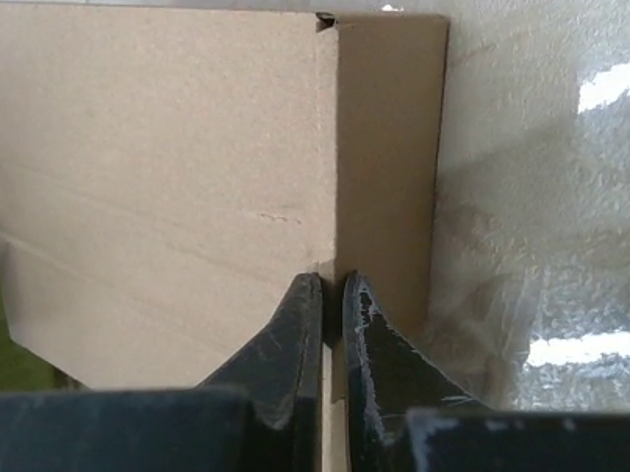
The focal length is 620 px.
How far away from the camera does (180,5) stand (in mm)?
264

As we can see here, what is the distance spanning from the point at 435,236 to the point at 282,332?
3.39 inches

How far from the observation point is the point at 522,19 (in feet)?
0.464

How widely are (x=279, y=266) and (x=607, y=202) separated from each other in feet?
0.255

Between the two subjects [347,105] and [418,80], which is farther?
[418,80]

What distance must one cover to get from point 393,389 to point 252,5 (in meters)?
0.181

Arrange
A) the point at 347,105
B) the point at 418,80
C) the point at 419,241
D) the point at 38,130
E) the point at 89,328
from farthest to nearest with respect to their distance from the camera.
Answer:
the point at 89,328, the point at 38,130, the point at 419,241, the point at 418,80, the point at 347,105

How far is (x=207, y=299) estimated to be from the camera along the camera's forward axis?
0.573ft

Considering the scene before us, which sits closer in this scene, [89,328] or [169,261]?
[169,261]

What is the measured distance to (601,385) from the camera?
0.146 meters

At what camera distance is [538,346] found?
6.24 inches

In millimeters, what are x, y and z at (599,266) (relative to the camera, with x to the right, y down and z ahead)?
(66, 7, 140)

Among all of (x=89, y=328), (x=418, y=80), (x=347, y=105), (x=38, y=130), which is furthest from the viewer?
(x=89, y=328)

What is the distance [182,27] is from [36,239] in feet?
0.406

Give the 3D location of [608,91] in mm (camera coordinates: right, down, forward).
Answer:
(64, -31, 129)

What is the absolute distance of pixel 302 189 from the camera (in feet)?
0.450

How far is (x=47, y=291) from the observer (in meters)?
0.239

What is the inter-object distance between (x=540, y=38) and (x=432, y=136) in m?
0.038

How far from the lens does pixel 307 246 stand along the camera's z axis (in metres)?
0.142

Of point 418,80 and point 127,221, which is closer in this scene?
point 418,80

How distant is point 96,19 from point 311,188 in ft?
0.267

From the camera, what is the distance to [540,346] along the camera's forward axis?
15.8cm

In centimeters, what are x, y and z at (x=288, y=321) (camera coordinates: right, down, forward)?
(-0.5, 1.5, 11.0)
